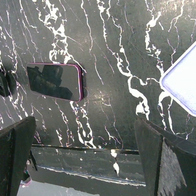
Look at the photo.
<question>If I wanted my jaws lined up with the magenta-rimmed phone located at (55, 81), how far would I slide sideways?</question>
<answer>66 millimeters left</answer>
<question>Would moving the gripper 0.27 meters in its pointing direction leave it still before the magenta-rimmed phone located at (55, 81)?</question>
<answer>no</answer>
